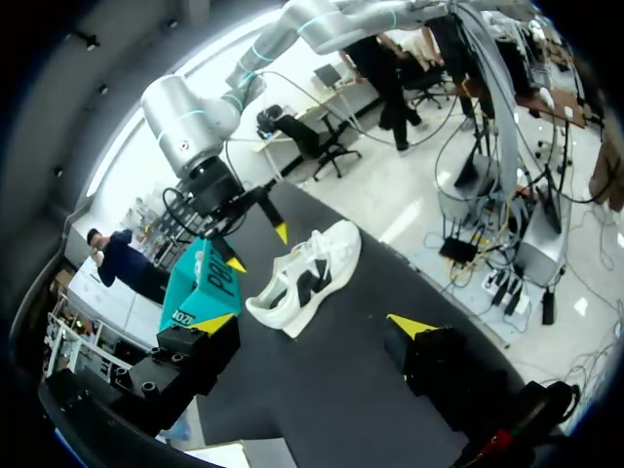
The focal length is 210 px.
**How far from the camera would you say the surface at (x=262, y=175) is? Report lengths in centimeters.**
320 cm

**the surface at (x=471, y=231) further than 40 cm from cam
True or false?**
true

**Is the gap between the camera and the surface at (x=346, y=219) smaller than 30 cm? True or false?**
false

